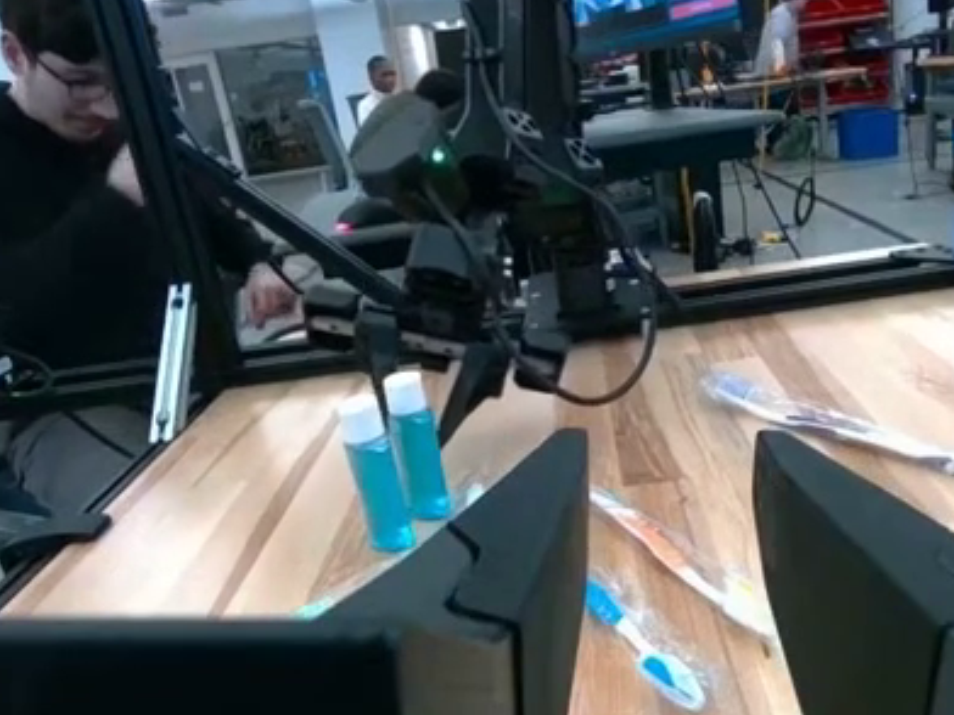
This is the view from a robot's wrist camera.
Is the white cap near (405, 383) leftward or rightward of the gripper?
left
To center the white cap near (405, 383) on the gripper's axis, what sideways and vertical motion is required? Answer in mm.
left by 117 millimeters; down by 126 millimeters
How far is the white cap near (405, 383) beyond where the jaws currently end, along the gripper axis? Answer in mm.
298 millimeters
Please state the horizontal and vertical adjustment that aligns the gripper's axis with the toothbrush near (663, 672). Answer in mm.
right by 17 millimeters; down by 200 millimeters
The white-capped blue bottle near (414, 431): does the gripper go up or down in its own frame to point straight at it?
down
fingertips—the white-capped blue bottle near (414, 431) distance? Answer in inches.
14 inches
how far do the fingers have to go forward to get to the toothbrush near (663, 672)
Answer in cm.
17 centimeters
